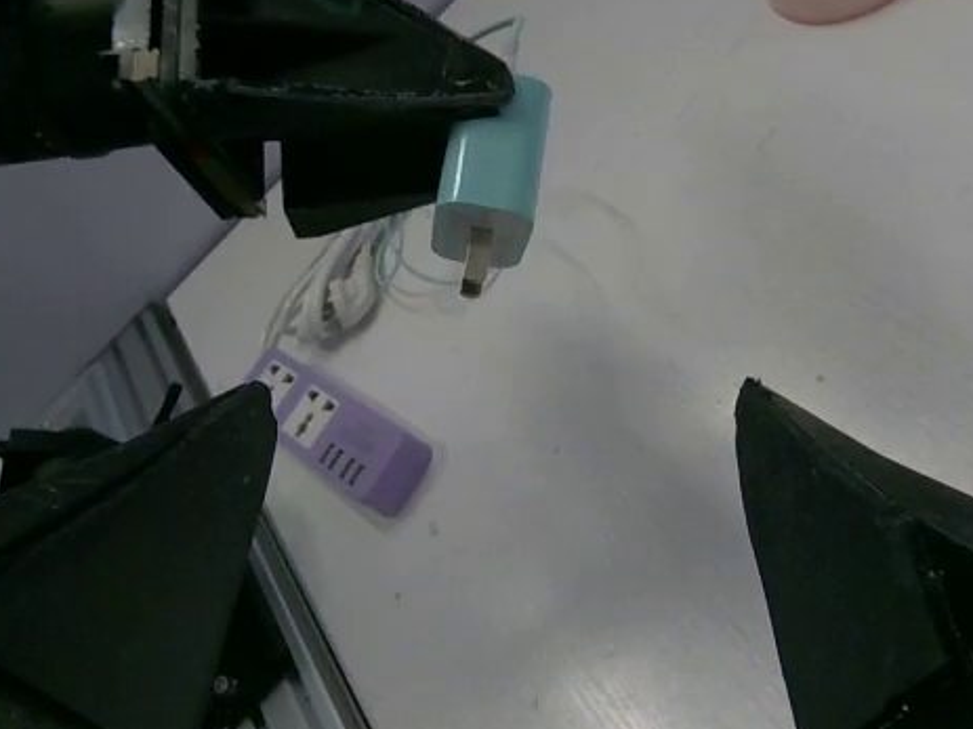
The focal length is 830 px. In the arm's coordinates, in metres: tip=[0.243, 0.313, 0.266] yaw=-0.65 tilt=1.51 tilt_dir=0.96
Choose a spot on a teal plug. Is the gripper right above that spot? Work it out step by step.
Teal plug: at (492, 169)
Where the gripper would land: (834, 674)
Error right in the picture ~ -0.016 m
Error up in the picture ~ 0.082 m
Picture right, in the arm's axes = (cos(yaw), sin(yaw)) = (cos(-0.65), sin(-0.65)) = (0.796, -0.605)
Picture up, in the arm's axes = (-sin(yaw), cos(yaw)) = (0.605, 0.796)
Move = error right * picture right + error up * picture up = -0.016 * (0.796, -0.605) + 0.082 * (0.605, 0.796) = (0.037, 0.075) m
New position = tip + move = (0.243, 0.313) + (0.037, 0.075) = (0.280, 0.388) m
Length of the move = sqrt(0.037**2 + 0.075**2) = 0.084 m
Lined up (within 0.02 m)? 0.084 >= 0.02, so no
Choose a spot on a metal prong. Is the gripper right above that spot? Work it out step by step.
Metal prong: at (482, 238)
Where the gripper would land: (834, 674)
Error right in the picture ~ -0.027 m
Error up in the picture ~ 0.072 m
Picture right, in the arm's axes = (cos(yaw), sin(yaw)) = (cos(-0.65), sin(-0.65)) = (0.796, -0.605)
Picture up, in the arm's axes = (-sin(yaw), cos(yaw)) = (0.605, 0.796)
Move = error right * picture right + error up * picture up = -0.027 * (0.796, -0.605) + 0.072 * (0.605, 0.796) = (0.022, 0.074) m
New position = tip + move = (0.243, 0.313) + (0.022, 0.074) = (0.265, 0.387) m
Length of the move = sqrt(0.022**2 + 0.074**2) = 0.077 m
Lined up (within 0.02 m)? 0.077 >= 0.02, so no
